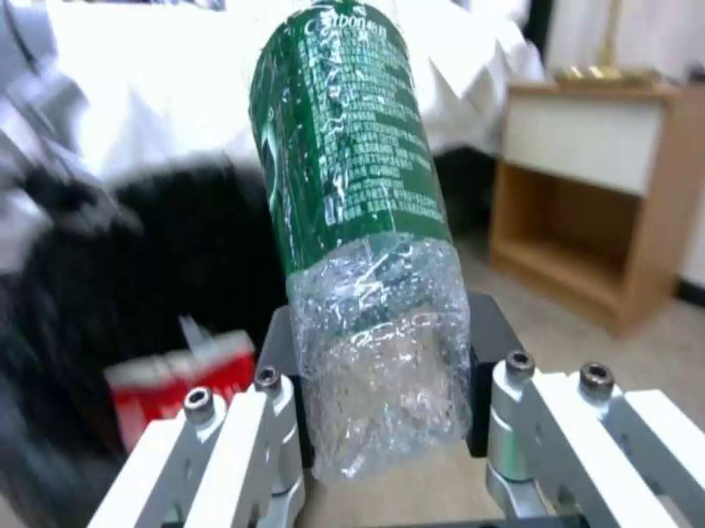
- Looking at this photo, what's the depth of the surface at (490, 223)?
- around 146.0 cm
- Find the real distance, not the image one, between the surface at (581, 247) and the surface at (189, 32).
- around 115.8 cm
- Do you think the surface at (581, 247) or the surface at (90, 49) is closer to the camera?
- the surface at (90, 49)
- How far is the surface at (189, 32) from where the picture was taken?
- around 62.7 cm
